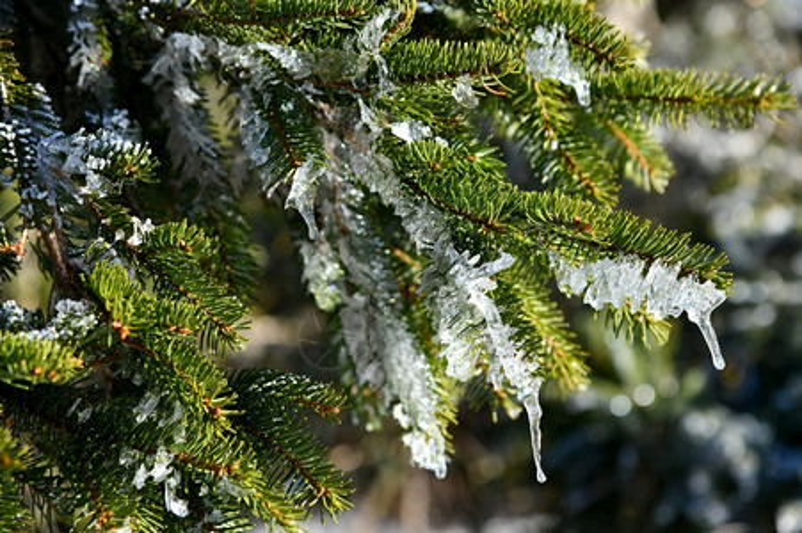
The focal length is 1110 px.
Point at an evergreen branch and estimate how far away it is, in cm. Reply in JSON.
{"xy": [553, 221], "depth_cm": 41.5}
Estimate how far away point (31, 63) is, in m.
0.535
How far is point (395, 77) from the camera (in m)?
0.437
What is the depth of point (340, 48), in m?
0.445
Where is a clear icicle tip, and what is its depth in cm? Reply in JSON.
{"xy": [534, 423], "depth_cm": 44.1}
